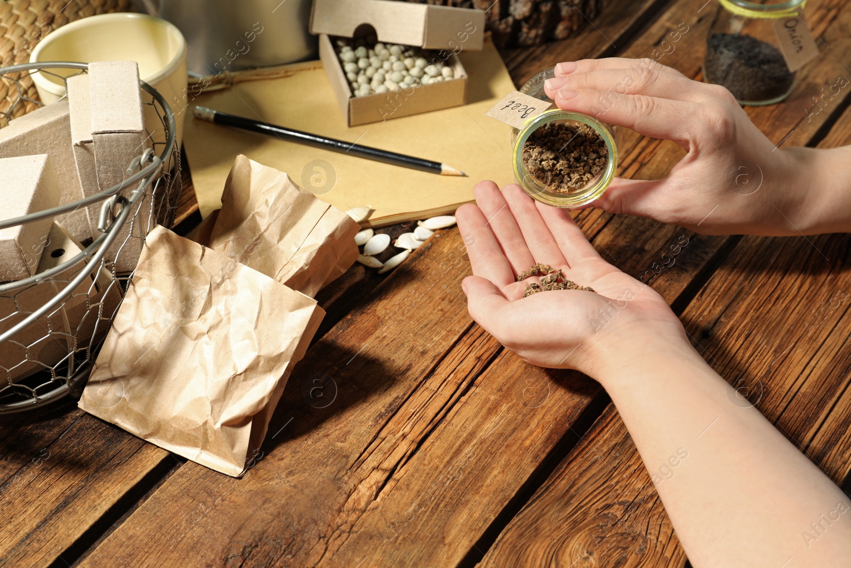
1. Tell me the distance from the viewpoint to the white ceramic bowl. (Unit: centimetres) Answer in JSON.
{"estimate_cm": 56.9}
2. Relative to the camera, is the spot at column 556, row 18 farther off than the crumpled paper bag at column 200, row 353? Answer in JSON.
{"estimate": true}
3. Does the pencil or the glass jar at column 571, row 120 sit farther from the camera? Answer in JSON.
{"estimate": "pencil"}
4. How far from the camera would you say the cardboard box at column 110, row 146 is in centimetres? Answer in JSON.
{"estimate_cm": 43.3}
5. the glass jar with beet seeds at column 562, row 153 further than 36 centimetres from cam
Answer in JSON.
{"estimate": true}
